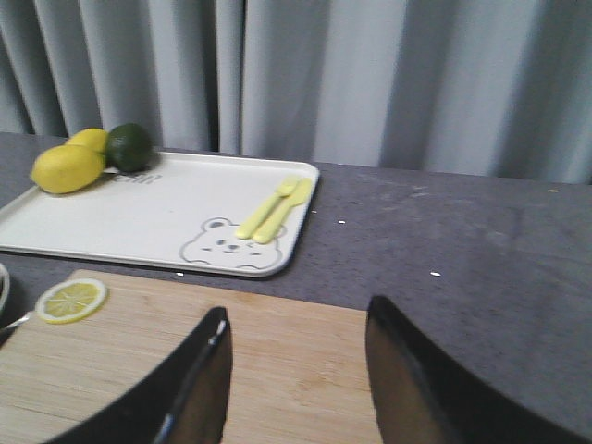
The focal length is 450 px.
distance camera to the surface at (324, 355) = 37 centimeters
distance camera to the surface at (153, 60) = 72 centimeters
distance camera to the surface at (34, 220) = 57 centimeters
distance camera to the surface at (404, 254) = 51 centimeters
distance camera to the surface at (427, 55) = 63 centimeters
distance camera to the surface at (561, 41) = 59 centimeters
